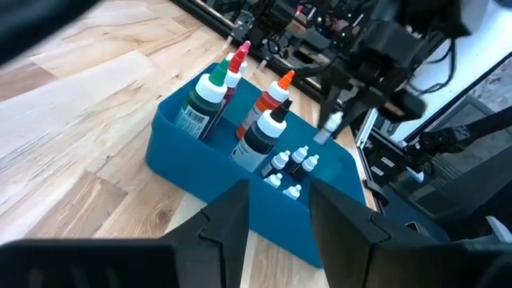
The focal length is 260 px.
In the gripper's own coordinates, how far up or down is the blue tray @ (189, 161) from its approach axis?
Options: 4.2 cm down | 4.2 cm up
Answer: 4.2 cm down
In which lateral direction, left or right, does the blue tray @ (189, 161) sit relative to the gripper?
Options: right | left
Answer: left
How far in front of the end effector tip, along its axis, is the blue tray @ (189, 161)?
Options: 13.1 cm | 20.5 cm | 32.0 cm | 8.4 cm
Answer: 13.1 cm
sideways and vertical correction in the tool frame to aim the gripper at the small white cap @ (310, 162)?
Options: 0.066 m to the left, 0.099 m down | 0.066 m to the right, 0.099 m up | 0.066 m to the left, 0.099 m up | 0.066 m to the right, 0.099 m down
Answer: 0.066 m to the right, 0.099 m down
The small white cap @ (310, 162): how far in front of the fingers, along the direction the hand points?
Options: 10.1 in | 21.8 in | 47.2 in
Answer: 10.1 in
